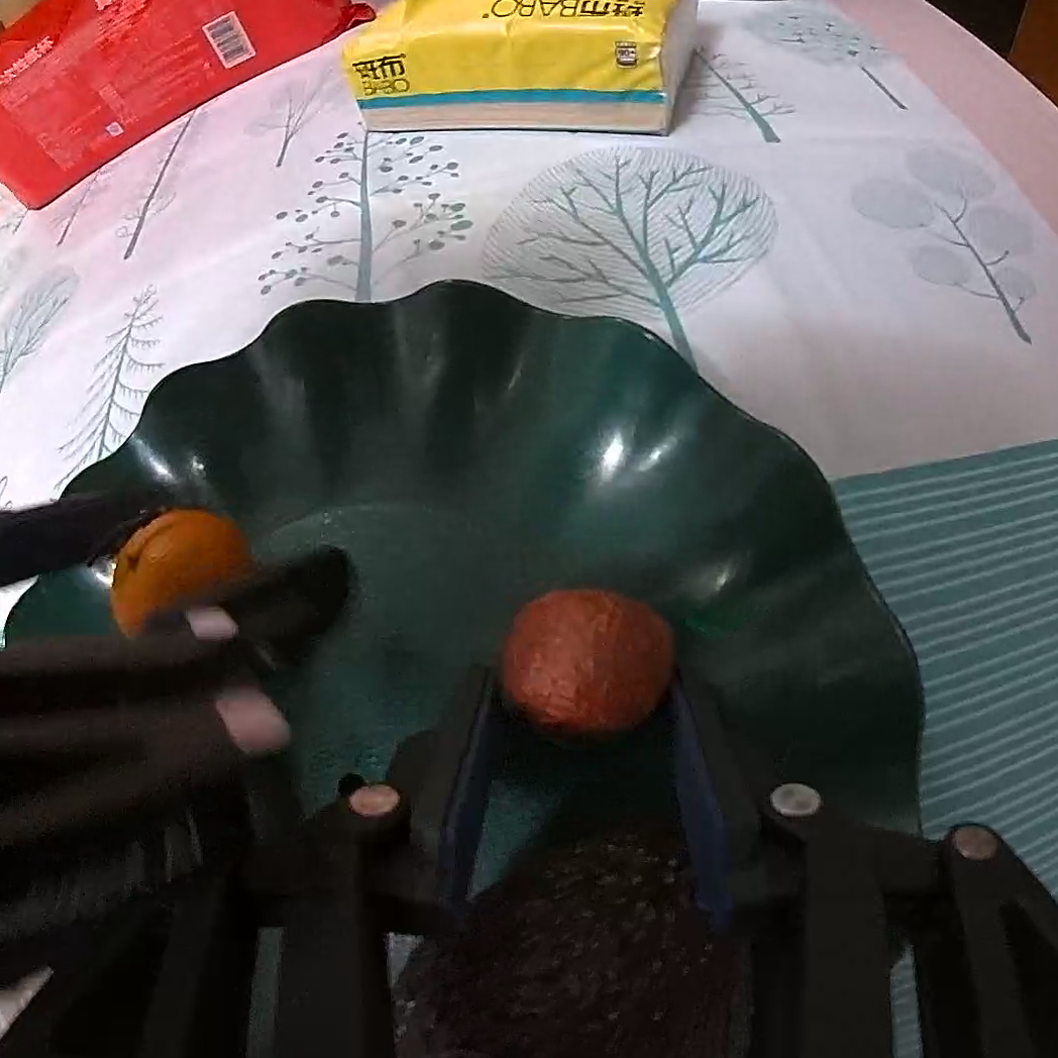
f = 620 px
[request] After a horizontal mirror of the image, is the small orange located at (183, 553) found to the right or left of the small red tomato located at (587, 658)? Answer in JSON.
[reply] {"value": "right"}
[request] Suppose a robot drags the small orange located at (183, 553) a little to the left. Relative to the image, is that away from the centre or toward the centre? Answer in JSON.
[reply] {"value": "away from the centre"}
